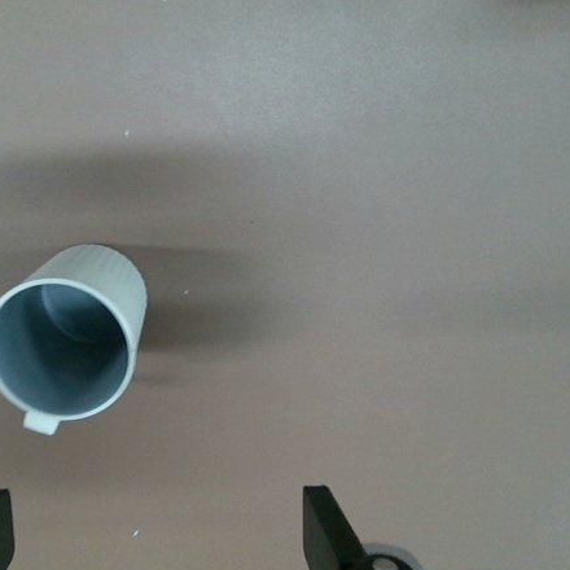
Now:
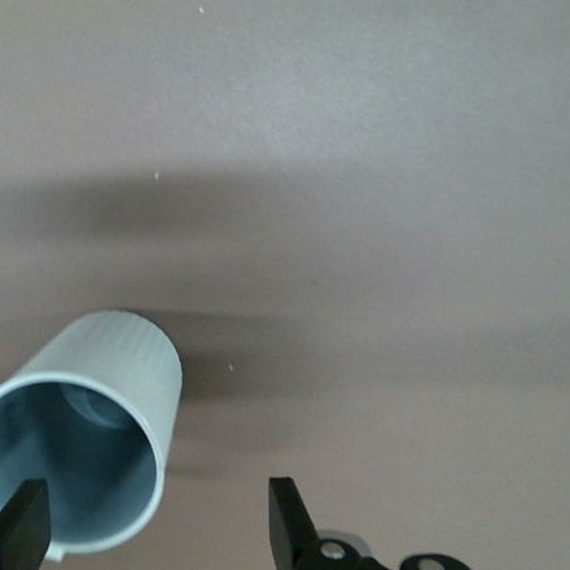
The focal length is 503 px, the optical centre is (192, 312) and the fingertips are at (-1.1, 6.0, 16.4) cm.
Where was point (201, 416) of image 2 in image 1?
[162, 332]
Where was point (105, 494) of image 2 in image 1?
[87, 384]
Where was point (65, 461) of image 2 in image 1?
[54, 365]
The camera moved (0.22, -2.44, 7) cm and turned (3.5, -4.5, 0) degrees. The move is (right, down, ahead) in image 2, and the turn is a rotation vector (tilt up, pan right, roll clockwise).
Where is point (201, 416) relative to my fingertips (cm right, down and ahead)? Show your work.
In image 1: (162, 332)
Lens distortion: small
Without the rotation = (162, 332) rotated by (-3.5, 4.5, 0) degrees = (202, 363)
Disparity in y = 363 - 416 = -53 px
Pixels from centre = 363 - 312 = 51 px
Depth = (focal length * move down - pixels from centre * move ahead) / disparity = (503 * (-2.44) - 51 * 7) / (-53) = (-1227.32 - 357) / (-53) = -1584.32 / (-53) = 29.9 cm
Right of the camera = (x - centre x) * depth / focal length = (201 - 192) * 29.9 / 503 = 0.5 cm
Down from the camera = (y - centre y) * depth / focal length = (416 - 312) * 29.9 / 503 = 6.2 cm
Offset = (right, down, depth) - fingertips = (0.5, 6.2, 29.9) - (-1.1, 6.0, 16.4) = (1.6, 0.2, 13.5) cm
Between the fingers? no
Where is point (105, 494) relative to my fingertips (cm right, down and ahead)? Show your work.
In image 1: (87, 384)
Lens distortion: small
Without the rotation = (87, 384) rotated by (-3.5, 4.5, 0) degrees = (127, 415)
Disparity in y = 415 - 494 = -79 px
Pixels from centre = 415 - 312 = 103 px
Depth = (focal length * move down - pixels from centre * move ahead) / disparity = (503 * (-2.44) - 103 * 7) / (-79) = (-1227.32 - 721) / (-79) = -1948.32 / (-79) = 24.7 cm
Right of the camera = (x - centre x) * depth / focal length = (105 - 192) * 24.7 / 503 = -4.3 cm
Down from the camera = (y - centre y) * depth / focal length = (494 - 312) * 24.7 / 503 = 8.9 cm
Offset = (right, down, depth) - fingertips = (-4.3, 8.9, 24.7) - (-1.1, 6.0, 16.4) = (-3.2, 2.9, 8.3) cm
Between the fingers? no
